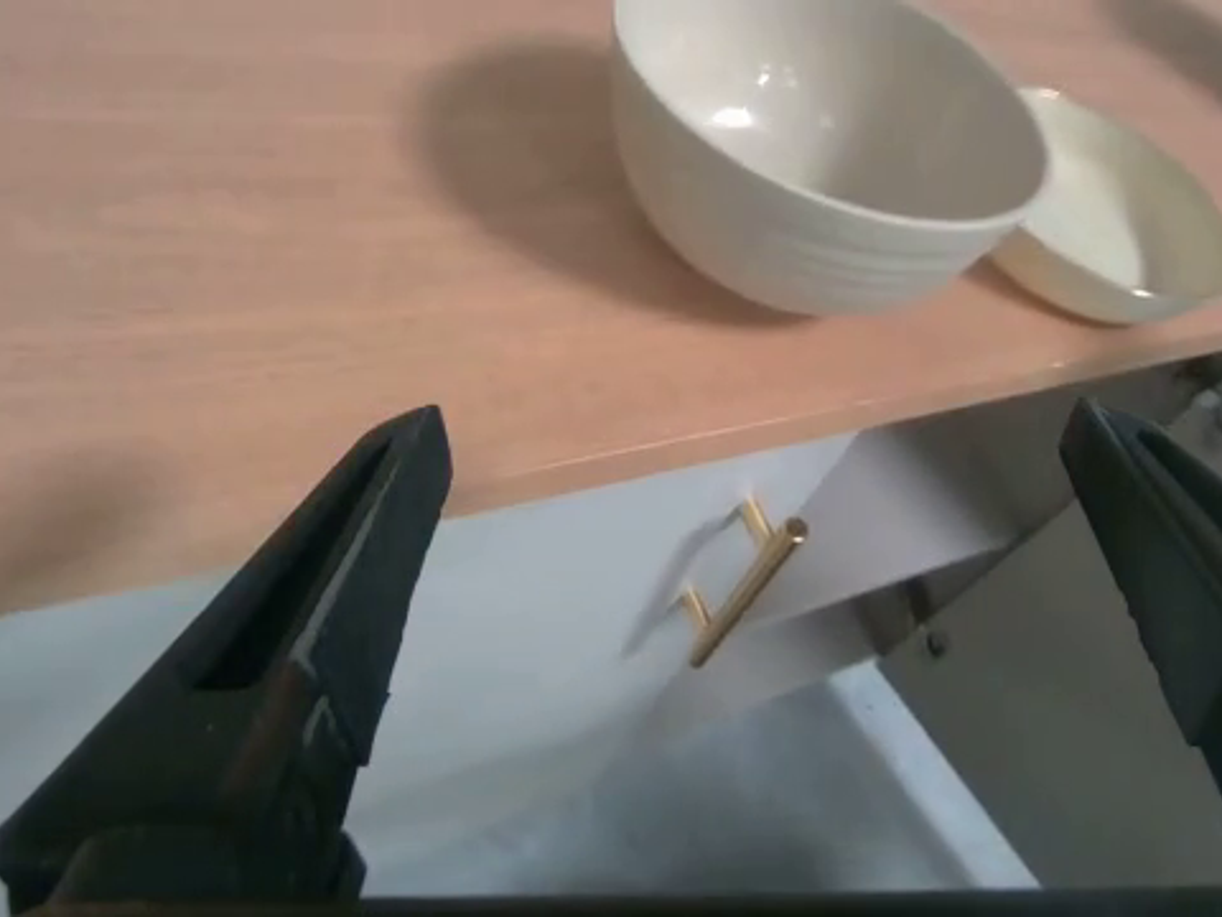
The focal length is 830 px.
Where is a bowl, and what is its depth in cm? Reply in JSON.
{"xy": [836, 154], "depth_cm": 32.1}
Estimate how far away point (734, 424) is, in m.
0.24
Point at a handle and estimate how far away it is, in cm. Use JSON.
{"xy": [772, 551], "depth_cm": 34.4}
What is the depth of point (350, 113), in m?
0.27
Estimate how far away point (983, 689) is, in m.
0.84
